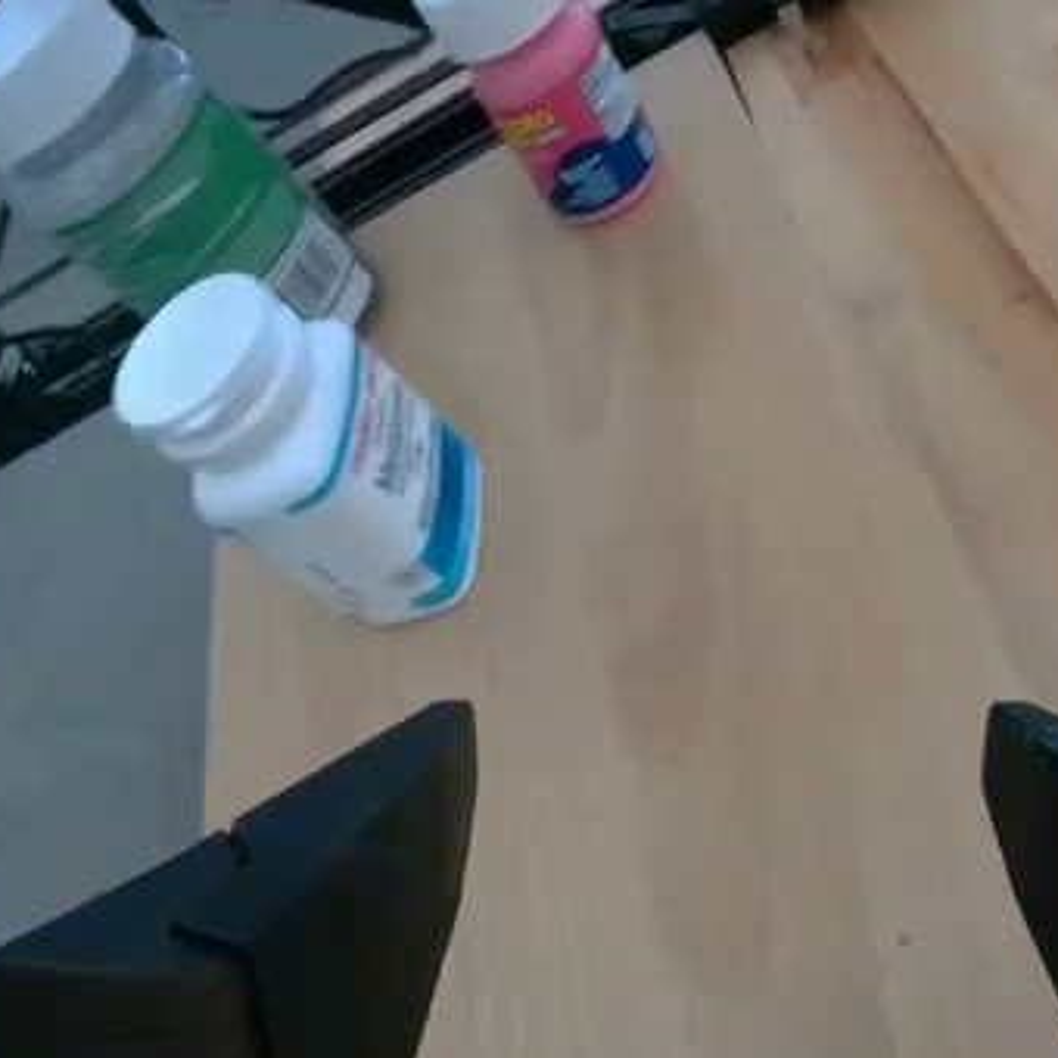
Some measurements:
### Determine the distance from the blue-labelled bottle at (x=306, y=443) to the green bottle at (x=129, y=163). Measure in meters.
0.091 m

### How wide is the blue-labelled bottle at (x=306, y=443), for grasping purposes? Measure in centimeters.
5.3 cm

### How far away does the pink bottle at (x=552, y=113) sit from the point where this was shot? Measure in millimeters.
270 mm

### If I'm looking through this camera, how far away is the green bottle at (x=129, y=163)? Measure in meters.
0.235 m

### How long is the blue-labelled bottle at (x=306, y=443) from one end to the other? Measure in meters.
0.092 m

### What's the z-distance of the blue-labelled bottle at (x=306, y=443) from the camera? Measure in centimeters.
20.8 cm

